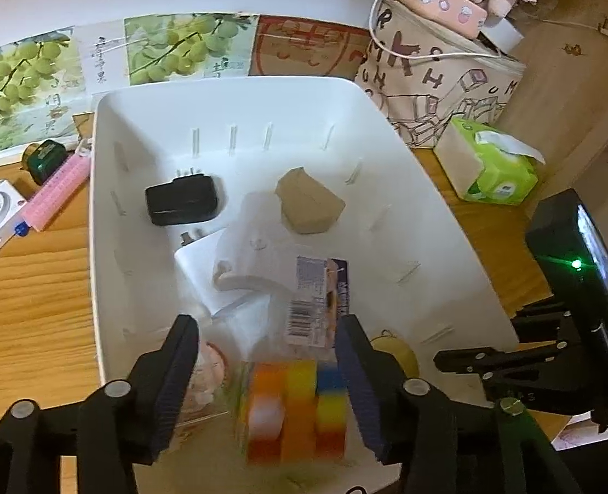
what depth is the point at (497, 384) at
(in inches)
6.9in.
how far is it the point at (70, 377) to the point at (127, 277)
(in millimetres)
89mm.
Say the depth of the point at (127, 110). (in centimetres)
24.1cm.
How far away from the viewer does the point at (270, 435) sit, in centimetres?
15.7cm.
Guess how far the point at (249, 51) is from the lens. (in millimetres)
369mm.
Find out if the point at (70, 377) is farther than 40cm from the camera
Nope.
